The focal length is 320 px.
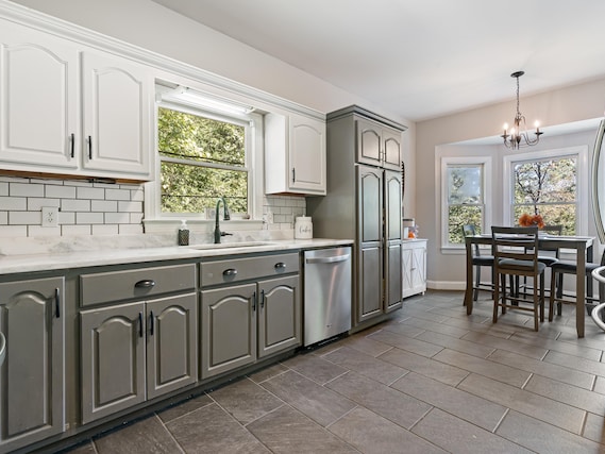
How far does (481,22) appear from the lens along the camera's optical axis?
2.81 meters

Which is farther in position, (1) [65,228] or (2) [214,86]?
(2) [214,86]

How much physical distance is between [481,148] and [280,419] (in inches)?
202

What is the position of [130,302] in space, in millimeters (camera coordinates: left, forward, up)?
(937, 1741, -411)

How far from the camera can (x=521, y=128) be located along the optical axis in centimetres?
448

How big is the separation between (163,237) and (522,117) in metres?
4.71

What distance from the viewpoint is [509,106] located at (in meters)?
4.59

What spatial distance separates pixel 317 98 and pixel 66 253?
9.95 feet

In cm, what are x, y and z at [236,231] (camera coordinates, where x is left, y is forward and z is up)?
(61, 298, -4)

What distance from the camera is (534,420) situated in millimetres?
1822

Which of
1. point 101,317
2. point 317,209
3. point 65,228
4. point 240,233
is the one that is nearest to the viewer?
point 101,317

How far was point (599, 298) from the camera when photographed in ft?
12.7

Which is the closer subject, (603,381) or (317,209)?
(603,381)

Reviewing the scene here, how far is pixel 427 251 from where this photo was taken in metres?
5.41

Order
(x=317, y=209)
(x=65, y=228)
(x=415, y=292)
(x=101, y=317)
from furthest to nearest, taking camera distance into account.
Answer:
(x=415, y=292)
(x=317, y=209)
(x=65, y=228)
(x=101, y=317)

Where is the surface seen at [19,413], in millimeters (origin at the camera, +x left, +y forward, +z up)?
(1262, 1421, -830)

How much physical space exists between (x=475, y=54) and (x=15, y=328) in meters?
4.24

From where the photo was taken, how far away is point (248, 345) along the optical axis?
2293mm

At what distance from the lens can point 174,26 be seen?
2617mm

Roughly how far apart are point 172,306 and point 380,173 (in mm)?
2476

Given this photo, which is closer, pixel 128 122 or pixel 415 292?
pixel 128 122

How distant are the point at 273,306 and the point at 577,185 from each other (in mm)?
4743

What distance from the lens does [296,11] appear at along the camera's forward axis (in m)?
2.61
